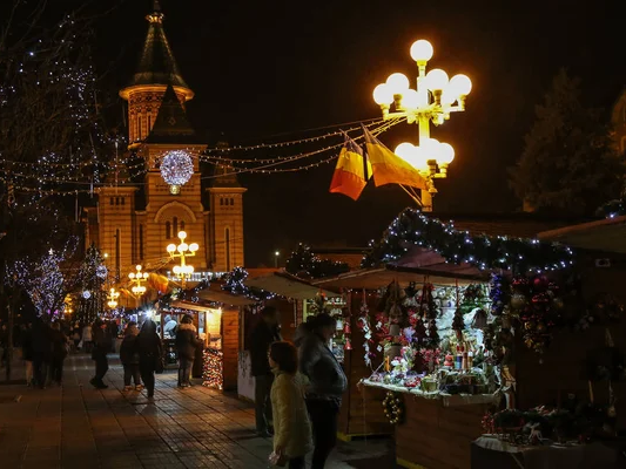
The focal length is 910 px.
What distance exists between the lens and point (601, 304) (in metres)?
8.24

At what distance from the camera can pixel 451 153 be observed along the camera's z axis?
49.6 ft

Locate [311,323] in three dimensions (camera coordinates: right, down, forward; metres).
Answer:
(-0.01, 0.88, 9.04)

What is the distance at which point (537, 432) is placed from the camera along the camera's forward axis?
25.1 ft

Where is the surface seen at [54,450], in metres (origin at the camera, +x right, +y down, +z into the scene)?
(-3.53, 2.96, 12.41)

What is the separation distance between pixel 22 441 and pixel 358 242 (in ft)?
150

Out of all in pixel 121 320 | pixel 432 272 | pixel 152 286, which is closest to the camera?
pixel 432 272

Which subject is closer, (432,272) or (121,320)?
(432,272)

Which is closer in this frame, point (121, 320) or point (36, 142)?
point (36, 142)

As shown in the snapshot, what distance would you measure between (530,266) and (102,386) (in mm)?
17956

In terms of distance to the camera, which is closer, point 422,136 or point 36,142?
point 422,136

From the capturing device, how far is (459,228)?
9851 mm

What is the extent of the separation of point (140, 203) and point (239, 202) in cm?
948

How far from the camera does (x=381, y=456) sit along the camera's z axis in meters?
11.5

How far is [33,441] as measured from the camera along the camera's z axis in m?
13.4

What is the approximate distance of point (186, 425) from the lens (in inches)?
584

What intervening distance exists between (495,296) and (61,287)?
46.2 meters

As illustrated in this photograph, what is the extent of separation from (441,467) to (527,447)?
8.36 ft

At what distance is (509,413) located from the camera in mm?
7937

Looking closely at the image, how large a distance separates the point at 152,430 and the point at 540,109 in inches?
1130

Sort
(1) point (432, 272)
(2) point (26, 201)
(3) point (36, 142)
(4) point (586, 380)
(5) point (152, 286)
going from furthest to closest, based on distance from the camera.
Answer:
(5) point (152, 286)
(2) point (26, 201)
(3) point (36, 142)
(1) point (432, 272)
(4) point (586, 380)

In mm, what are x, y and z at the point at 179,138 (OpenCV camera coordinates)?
(-10326, -7382, 70079)

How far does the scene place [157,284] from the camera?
33818 millimetres
